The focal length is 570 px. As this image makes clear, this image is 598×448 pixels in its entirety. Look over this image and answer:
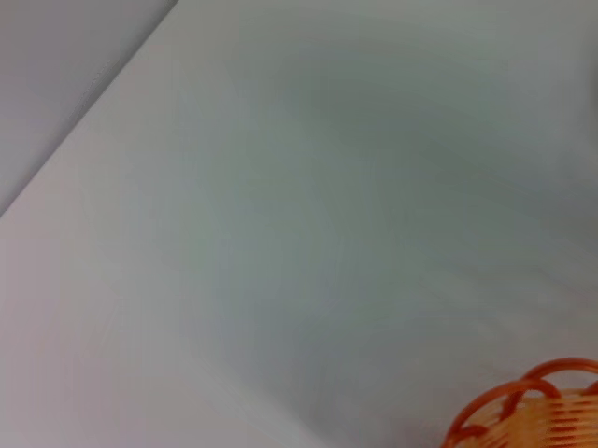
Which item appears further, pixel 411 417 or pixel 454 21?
pixel 454 21

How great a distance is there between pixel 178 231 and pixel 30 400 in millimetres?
96

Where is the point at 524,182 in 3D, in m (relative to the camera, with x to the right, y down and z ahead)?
(0.102, -0.019, 0.252)

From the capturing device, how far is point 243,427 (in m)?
0.229

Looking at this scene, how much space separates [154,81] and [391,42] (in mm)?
125

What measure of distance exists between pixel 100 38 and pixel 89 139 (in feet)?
0.165

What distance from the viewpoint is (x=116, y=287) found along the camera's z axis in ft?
0.856

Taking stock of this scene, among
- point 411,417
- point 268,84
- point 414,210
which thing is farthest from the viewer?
point 268,84

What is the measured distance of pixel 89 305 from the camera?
259 millimetres

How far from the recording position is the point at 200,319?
0.249 metres

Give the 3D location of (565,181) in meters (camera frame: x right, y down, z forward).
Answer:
(0.118, -0.020, 0.250)

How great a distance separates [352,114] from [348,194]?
0.044 meters

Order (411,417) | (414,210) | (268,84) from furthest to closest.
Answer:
1. (268,84)
2. (414,210)
3. (411,417)

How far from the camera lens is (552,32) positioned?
0.919 ft

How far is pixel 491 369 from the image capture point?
22.3 centimetres

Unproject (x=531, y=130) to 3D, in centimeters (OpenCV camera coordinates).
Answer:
(10.8, -4.4, 26.1)

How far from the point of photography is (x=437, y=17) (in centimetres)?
29.4

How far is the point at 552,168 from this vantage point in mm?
253

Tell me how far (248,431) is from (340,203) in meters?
0.106

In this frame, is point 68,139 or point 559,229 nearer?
point 559,229

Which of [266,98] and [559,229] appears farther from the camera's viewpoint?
[266,98]

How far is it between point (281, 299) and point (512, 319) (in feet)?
0.310

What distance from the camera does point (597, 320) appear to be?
22.4cm
